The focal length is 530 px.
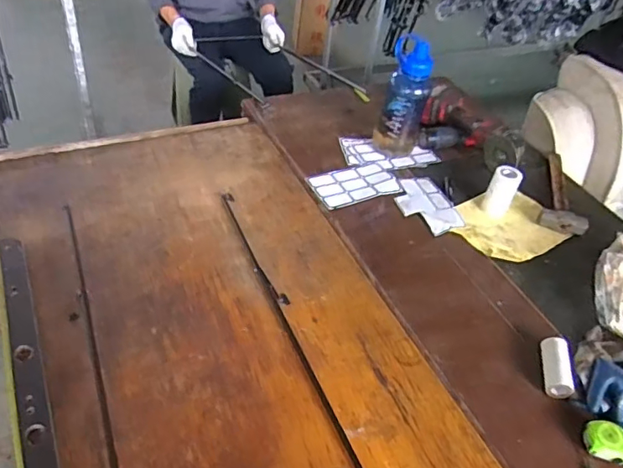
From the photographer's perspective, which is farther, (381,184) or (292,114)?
(292,114)

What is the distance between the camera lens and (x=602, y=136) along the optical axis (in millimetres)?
1486

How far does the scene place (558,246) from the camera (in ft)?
3.759

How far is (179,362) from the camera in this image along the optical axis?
2.723 ft

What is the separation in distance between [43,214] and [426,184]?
0.840 m

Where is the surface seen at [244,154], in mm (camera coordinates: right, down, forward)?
(-163, -186, 1283)

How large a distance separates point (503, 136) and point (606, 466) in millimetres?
749

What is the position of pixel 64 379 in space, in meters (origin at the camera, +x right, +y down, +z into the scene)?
(-0.382, 0.225, 0.781)

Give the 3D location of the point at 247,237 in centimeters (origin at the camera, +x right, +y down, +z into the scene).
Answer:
(-13.0, 1.0, 106.7)

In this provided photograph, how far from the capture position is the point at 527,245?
3.771 feet

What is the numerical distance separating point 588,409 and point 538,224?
48.1 cm

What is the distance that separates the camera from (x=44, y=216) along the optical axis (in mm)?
1032

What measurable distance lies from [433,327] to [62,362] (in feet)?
2.058

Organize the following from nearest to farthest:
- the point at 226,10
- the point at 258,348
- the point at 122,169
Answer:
the point at 258,348, the point at 122,169, the point at 226,10

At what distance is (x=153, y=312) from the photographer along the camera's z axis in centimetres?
90.0

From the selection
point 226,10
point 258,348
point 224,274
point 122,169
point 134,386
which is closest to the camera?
point 134,386

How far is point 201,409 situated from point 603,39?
54.90 inches

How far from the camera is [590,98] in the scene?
150.2cm

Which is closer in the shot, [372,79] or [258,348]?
[258,348]

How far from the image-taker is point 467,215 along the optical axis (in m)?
1.238

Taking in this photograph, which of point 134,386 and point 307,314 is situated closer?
point 134,386

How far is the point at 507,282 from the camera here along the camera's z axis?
1056mm

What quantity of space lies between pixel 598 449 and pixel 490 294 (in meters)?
0.330
